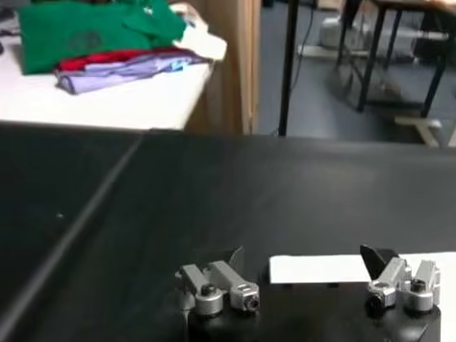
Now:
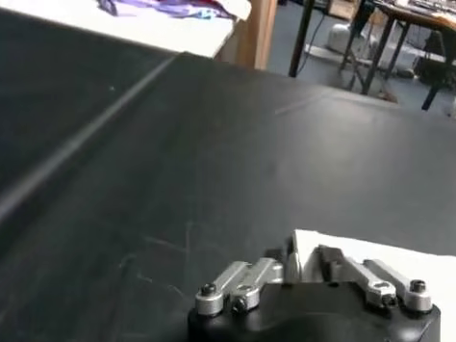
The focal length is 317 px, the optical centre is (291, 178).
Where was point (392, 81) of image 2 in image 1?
[393, 68]
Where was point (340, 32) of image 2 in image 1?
[331, 27]
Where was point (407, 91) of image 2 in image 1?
[409, 76]
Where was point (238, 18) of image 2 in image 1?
[214, 60]
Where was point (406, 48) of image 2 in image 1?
[402, 31]
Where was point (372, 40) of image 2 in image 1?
[366, 30]
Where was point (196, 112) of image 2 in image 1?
[165, 223]
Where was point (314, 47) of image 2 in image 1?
[307, 47]
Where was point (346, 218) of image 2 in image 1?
out of view
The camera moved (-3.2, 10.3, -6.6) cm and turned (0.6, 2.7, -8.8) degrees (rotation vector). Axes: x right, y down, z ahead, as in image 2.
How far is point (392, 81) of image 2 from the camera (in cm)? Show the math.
In image 1: (393, 68)
Lens distortion: small
Corrected for the turn = (393, 68) rotated by (-0.6, -2.7, 8.8) degrees = (391, 89)
Shift in y = 89 - 81 = 8 px, too small to triangulate
Depth ≈ 336.6 cm
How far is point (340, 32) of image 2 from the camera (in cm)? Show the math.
In image 1: (331, 27)
Lens distortion: small
Corrected for the turn = (331, 27) rotated by (-0.6, -2.7, 8.8) degrees = (338, 39)
Shift in y = 39 - 32 = 7 px, too small to triangulate
Depth ≈ 365.0 cm
